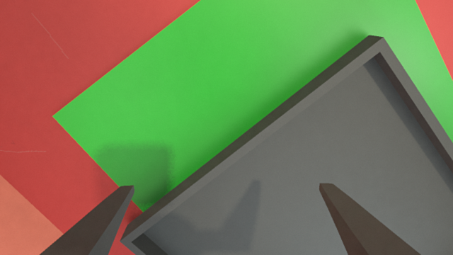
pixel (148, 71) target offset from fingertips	5.6 centimeters left / 3.8 centimeters up / 9.4 centimeters forward
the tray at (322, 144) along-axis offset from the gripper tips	9.0 centimeters
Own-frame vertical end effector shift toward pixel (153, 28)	up
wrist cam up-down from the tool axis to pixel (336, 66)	4.3 centimeters up
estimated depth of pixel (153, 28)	21.5 centimeters
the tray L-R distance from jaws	7.4 centimeters right
